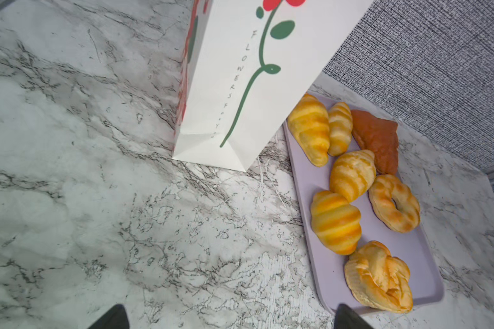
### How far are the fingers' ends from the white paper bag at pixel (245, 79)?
Right now, the white paper bag is 18.2 centimeters from the gripper tips.

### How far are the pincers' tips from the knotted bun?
The knotted bun is located 28.1 centimeters from the end effector's fingertips.

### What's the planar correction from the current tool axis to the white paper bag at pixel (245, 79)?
Aligning the claw with the white paper bag at pixel (245, 79) in the gripper's own frame takes 1.8 centimeters to the right and 8.7 centimeters up.

